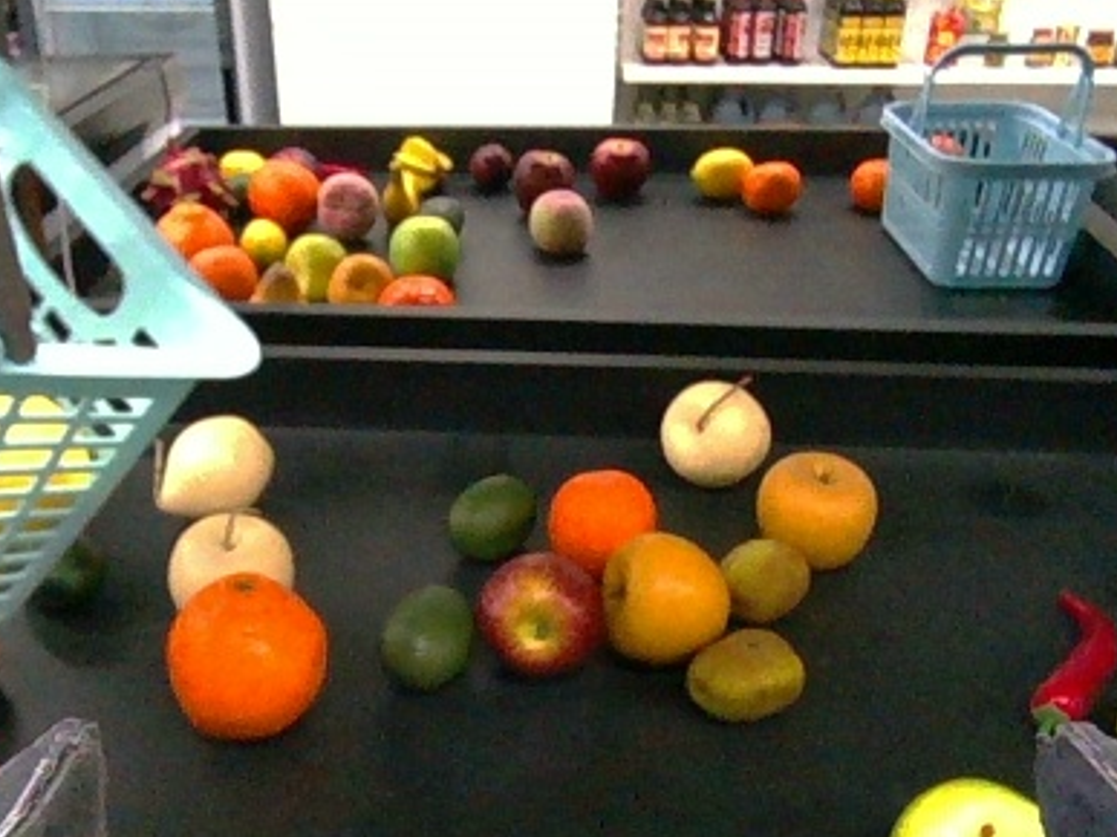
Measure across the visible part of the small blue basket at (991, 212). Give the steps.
Real span ≈ 25.2 cm
Opposite edges: (890, 165), (1115, 165)
Span in pixels = 1115 - 890 = 225 px
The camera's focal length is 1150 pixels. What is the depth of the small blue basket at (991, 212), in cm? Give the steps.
Distance = focal length · real span / span in pixels = 1150 · 25.2 / 225 = 128.8 cm
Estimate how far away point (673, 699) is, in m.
0.725
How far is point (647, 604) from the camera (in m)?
0.731
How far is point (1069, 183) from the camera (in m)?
1.263
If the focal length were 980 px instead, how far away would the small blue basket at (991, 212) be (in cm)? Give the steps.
Distance = focal length · real span / span in pixels = 980 · 25.2 / 225 = 109.8 cm
